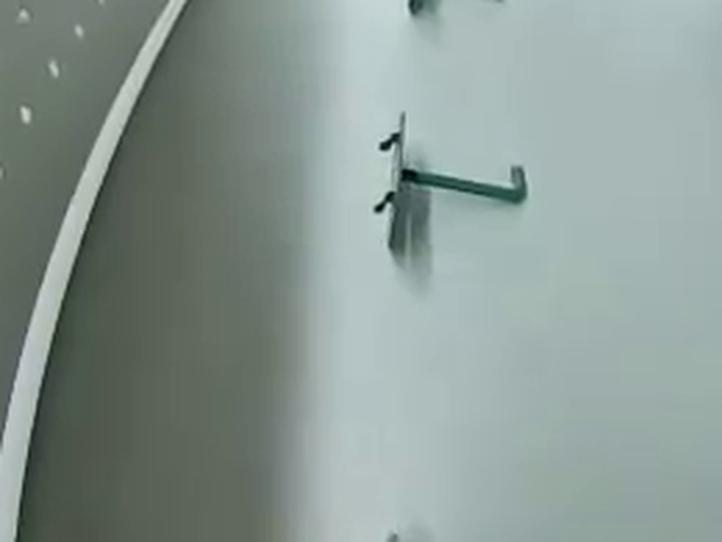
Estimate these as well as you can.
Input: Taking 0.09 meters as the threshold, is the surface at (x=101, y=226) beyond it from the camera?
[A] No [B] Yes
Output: [B]
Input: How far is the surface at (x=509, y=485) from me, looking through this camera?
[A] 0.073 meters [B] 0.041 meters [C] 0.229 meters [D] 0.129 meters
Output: [D]
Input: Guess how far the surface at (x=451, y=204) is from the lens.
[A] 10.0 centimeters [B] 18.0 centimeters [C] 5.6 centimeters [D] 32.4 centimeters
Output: [B]
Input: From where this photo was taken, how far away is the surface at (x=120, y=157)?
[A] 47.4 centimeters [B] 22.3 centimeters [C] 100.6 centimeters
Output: [B]
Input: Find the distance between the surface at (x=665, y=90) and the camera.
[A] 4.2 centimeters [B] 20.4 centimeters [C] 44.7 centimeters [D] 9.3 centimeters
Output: [B]
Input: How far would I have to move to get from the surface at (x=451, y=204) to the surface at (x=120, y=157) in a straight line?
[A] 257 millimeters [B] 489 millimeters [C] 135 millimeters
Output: [C]
